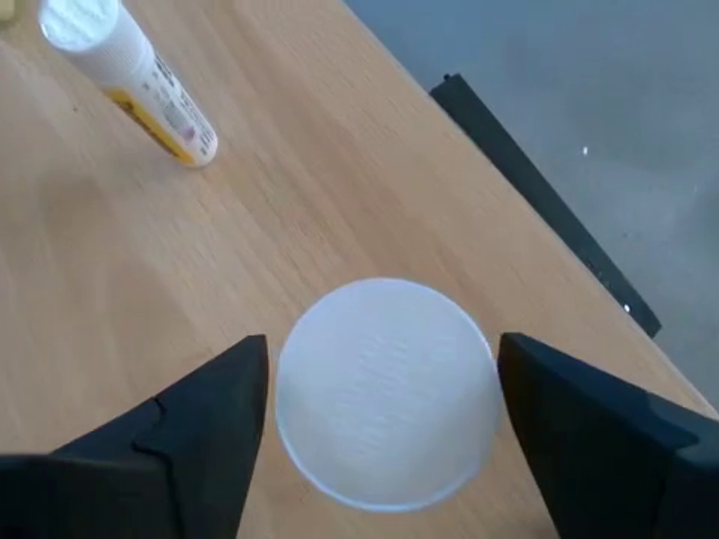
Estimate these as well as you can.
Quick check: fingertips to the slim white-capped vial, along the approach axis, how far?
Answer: 3.4 cm
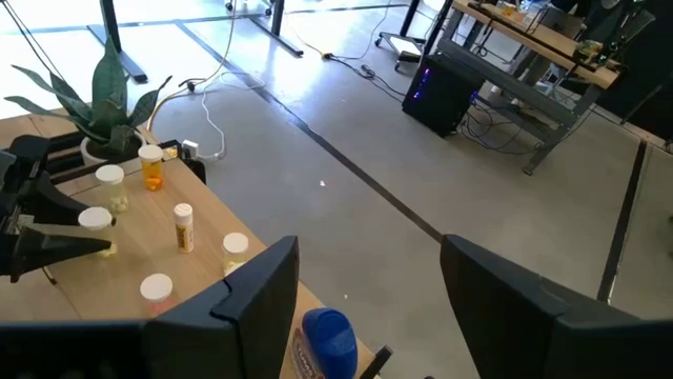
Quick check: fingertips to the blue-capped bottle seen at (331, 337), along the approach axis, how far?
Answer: 13.7 cm
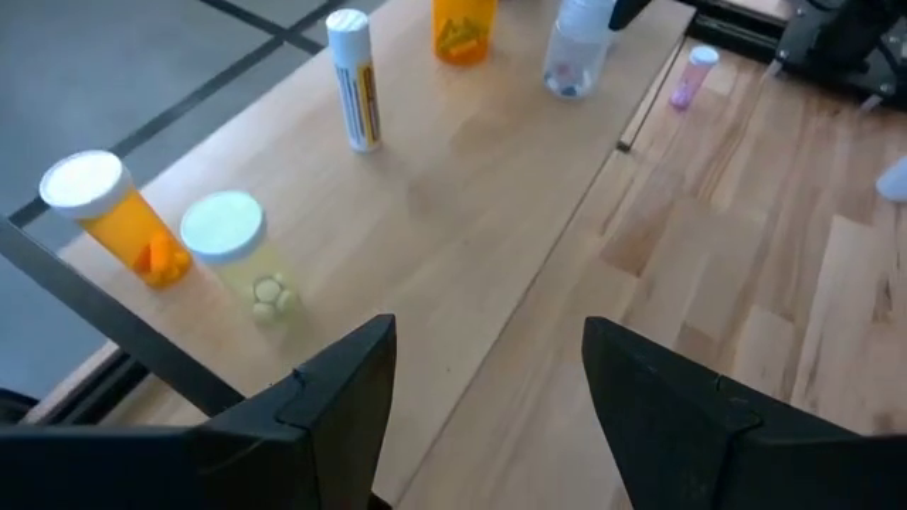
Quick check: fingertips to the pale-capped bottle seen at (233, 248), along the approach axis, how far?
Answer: 4.4 cm
